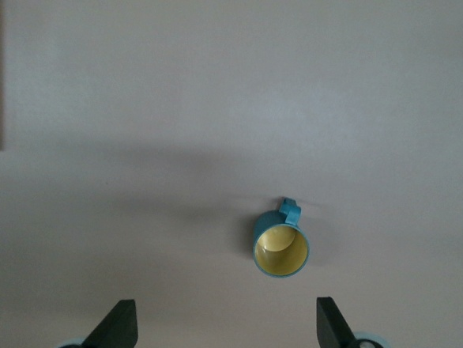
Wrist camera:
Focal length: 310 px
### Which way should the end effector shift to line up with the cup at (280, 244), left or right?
right

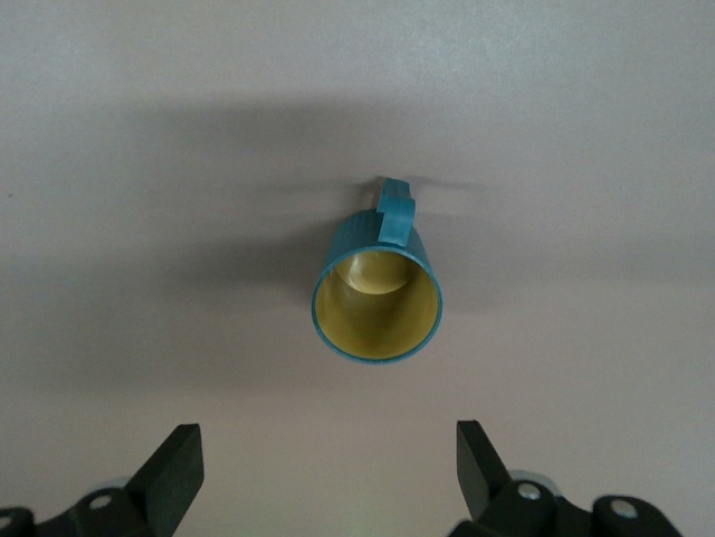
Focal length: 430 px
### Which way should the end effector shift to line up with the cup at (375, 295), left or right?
right

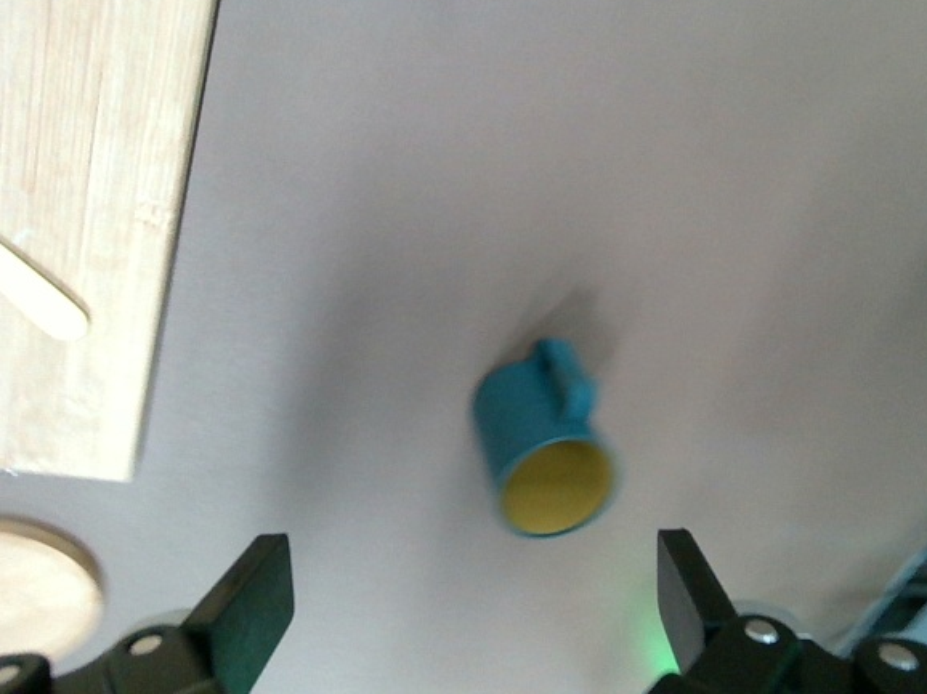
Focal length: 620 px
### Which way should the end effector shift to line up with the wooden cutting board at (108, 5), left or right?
left

